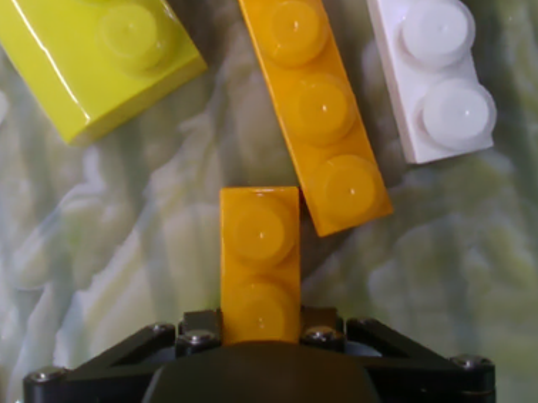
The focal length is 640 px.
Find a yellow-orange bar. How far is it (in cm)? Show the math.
Location: (347, 201)
Endpoints: (268, 82), (339, 57)
Apparent size = √((339 − 268)² + (82 − 57)²) = 75 px
Physical size ≈ 2.9 cm
Distance from the camera = focal length × physical size ÷ apparent size = 640 × 2.9 ÷ 75 = 24.7 cm
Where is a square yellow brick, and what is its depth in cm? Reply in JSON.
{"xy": [78, 16], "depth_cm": 23.2}
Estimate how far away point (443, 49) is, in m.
0.241
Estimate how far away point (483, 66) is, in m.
0.273
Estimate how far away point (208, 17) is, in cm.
27.3
